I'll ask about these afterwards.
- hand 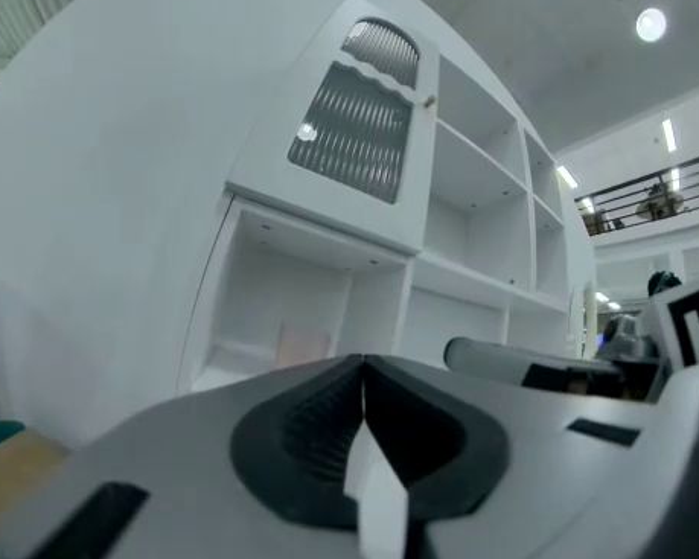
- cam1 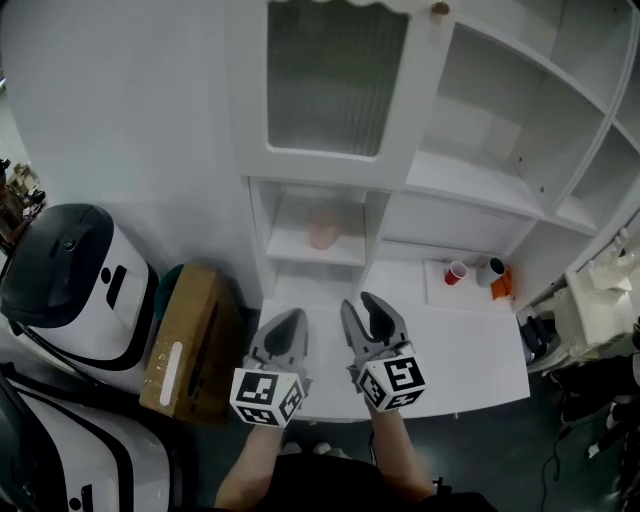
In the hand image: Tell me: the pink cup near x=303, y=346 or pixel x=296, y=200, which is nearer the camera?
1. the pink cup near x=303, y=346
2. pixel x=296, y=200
2. pixel x=296, y=200
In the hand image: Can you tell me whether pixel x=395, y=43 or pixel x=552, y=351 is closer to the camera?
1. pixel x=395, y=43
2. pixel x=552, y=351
1. pixel x=395, y=43
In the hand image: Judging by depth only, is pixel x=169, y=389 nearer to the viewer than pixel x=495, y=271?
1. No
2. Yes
2. Yes
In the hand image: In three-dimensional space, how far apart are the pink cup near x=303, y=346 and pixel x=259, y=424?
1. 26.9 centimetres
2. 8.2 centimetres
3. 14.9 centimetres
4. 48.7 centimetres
4. 48.7 centimetres
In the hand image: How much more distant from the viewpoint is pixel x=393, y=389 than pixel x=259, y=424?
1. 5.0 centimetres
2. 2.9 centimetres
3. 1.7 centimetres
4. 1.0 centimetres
2. 2.9 centimetres
